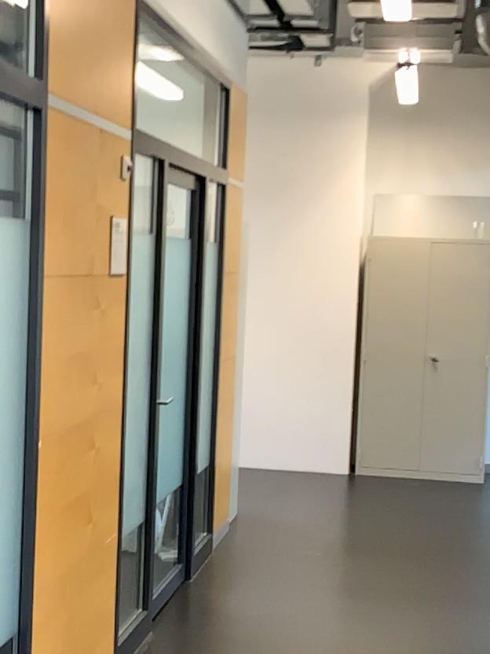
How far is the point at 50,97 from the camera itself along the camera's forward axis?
4.06 m

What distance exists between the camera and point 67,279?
417cm

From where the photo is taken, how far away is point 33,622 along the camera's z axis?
12.5 ft

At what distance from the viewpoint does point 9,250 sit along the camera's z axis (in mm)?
3598

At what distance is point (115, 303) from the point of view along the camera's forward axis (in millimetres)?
4673

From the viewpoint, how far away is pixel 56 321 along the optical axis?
4.08 metres

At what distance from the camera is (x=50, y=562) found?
4108 mm

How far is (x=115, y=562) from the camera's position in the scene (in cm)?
486

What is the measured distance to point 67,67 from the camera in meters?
4.16
